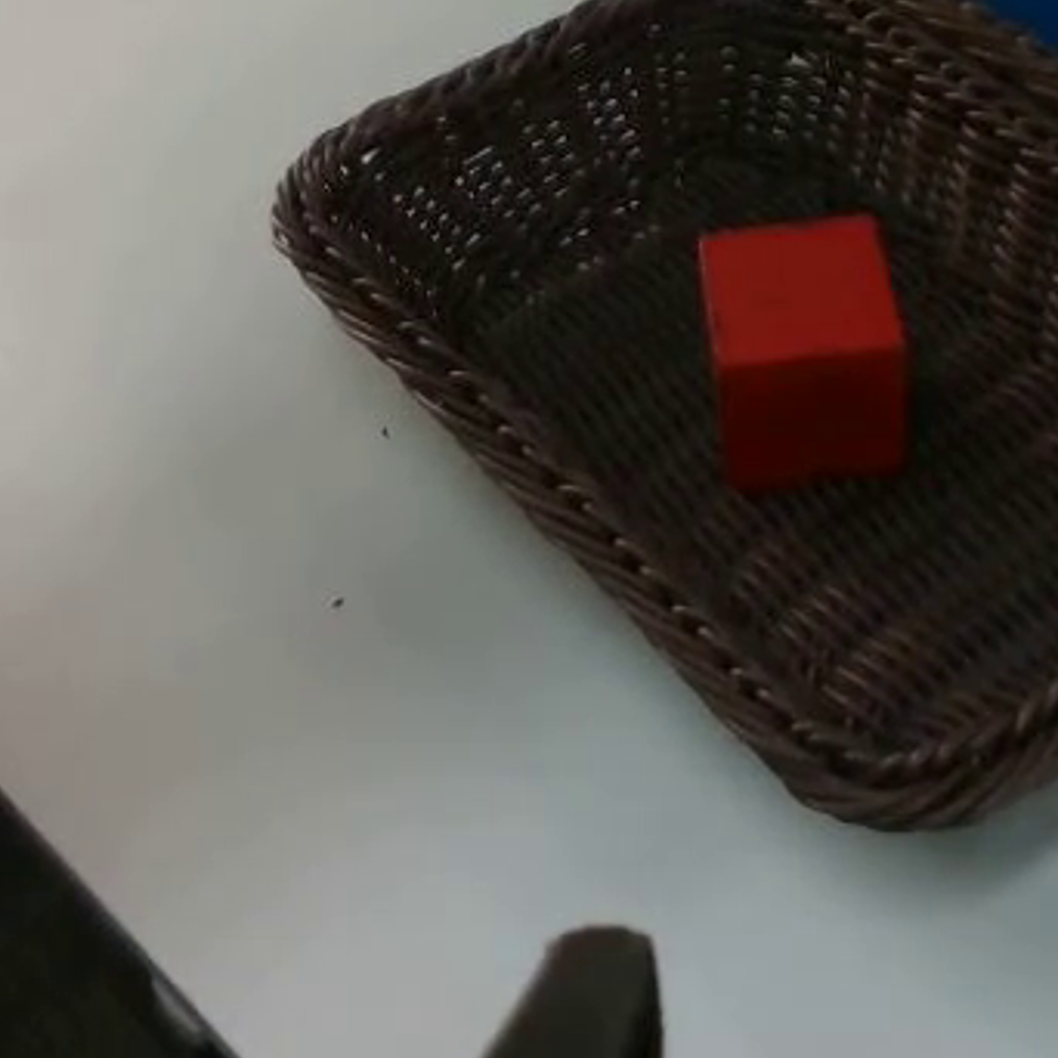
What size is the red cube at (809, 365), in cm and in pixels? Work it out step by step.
Physical size ~ 6.8 cm
Edges: (794, 225), (821, 474)
Apparent size = sqrt((821 - 794)**2 + (474 - 225)**2) = 250 px
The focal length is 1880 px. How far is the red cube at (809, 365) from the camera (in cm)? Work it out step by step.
Distance = focal length * physical size / apparent size = 1880 * 6.8 / 250 = 51.1 cm
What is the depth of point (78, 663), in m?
0.508
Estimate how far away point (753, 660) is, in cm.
41.7
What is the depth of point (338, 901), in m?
0.452
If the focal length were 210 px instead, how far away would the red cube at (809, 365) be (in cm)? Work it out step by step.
Distance = focal length * physical size / apparent size = 210 * 6.8 / 250 = 5.7 cm
